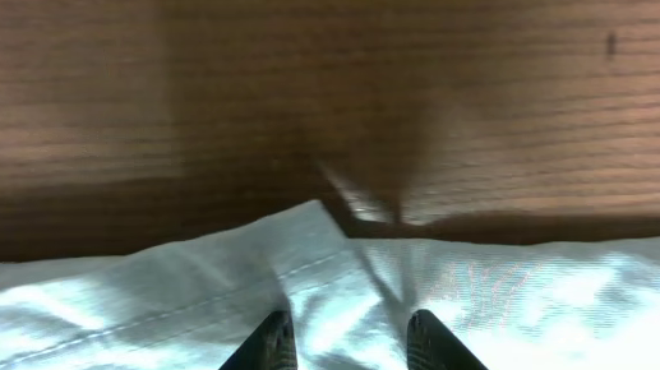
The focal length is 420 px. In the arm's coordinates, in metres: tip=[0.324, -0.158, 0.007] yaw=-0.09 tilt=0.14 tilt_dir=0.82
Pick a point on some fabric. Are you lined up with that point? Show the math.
Fabric: at (608, 324)
Going straight down, the gripper lands at: (346, 321)
Error right in the picture ≈ 0.069 m
Error up in the picture ≈ -0.006 m
Picture right, in the arm's axes = (cos(yaw), sin(yaw)) = (cos(-0.09), sin(-0.09)) = (0.996, -0.090)
Picture up, in the arm's axes = (-sin(yaw), cos(yaw)) = (0.090, 0.996)
Move = error right · picture right + error up · picture up = 0.069 · (0.996, -0.090) + (-0.006) · (0.090, 0.996) = (0.068, -0.012) m
Goal = tip + move = (0.324, -0.158) + (0.068, -0.012) = (0.392, -0.170) m
Length of the move = √(0.068² + (-0.012)²) = 0.069 m
Lined up (within 0.02 m)? 0.069 ≥ 0.02, so no
